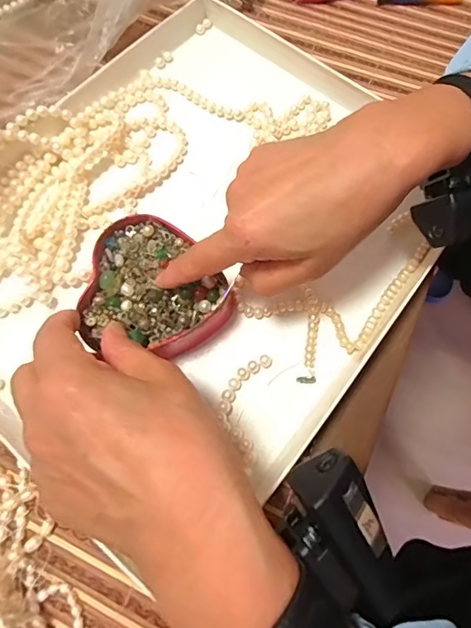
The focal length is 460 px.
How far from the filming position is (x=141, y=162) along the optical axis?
1.160 feet

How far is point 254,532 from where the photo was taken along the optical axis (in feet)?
0.644

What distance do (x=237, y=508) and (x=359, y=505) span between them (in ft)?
0.212

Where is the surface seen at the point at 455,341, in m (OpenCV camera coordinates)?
(0.376, 0.043, 0.771)

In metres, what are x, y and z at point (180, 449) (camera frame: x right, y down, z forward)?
(-0.021, 0.053, 0.204)

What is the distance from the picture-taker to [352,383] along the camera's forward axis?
0.310 meters

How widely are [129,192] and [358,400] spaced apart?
21.9cm

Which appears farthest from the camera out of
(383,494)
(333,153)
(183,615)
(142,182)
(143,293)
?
(383,494)

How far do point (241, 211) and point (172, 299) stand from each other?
0.092 m

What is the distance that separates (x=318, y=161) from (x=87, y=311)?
169mm

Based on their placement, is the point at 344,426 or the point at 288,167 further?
the point at 344,426

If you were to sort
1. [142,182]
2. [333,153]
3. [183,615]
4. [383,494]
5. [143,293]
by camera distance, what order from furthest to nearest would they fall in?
[383,494] > [142,182] > [143,293] > [333,153] > [183,615]

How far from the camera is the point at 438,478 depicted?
758 millimetres

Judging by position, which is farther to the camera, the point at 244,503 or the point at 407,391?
the point at 407,391

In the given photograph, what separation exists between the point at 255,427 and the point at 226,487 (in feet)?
0.365

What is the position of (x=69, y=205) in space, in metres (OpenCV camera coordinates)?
(-0.120, -0.082, 0.338)

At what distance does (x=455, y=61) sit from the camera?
26.9 centimetres

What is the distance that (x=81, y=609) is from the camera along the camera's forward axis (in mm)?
300

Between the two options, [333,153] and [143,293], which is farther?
[143,293]

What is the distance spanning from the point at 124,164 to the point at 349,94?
188mm

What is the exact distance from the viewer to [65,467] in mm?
213

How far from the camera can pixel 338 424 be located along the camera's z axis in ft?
1.006

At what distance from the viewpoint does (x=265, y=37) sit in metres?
0.356
